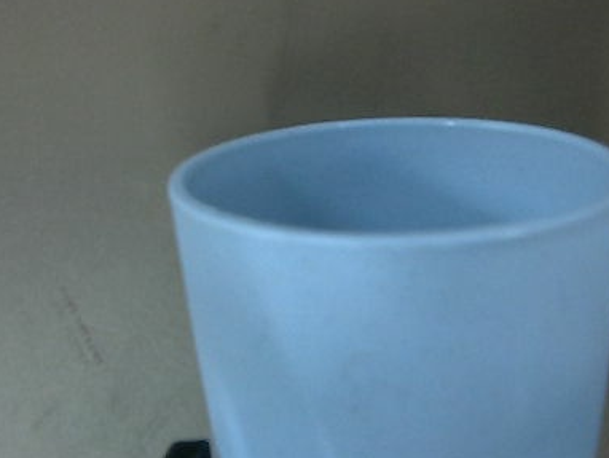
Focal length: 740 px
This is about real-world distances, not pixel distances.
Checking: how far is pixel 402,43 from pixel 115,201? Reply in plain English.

~75 millimetres

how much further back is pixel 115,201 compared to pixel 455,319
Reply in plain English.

Depth difference is 55 millimetres.

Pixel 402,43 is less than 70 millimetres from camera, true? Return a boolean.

False

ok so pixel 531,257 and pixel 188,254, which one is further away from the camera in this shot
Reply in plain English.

Probably pixel 188,254.

